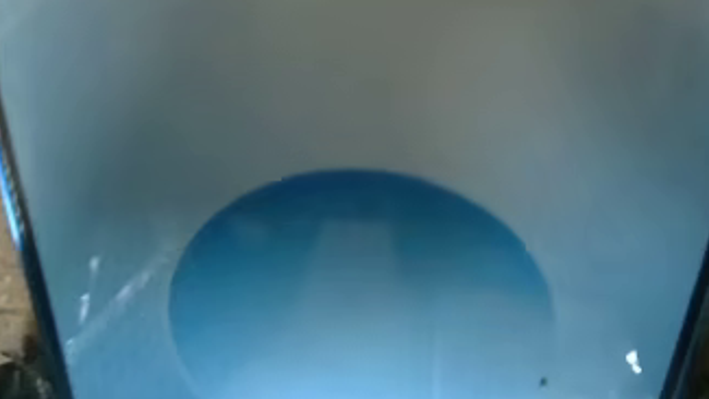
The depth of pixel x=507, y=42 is 6 centimetres.
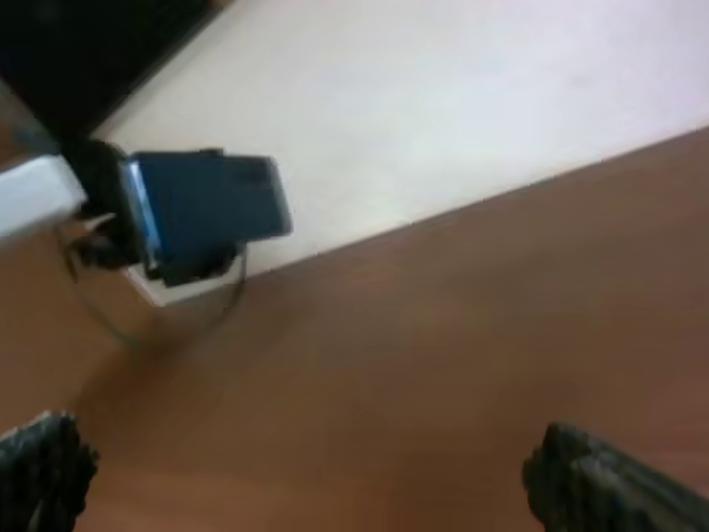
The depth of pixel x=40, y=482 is 8 centimetres.
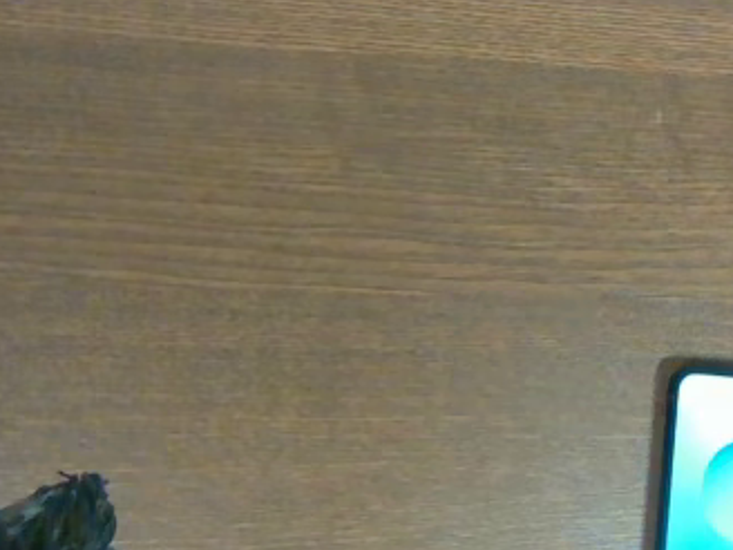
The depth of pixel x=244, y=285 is 32 centimetres.
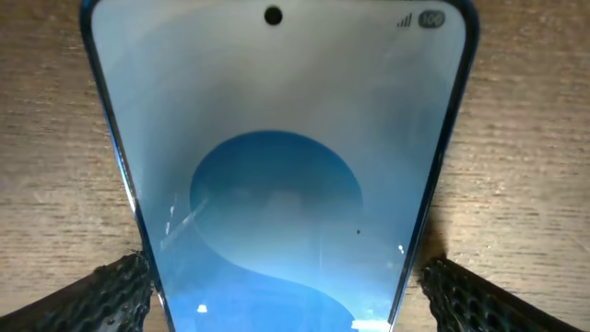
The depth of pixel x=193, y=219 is 8 centimetres.
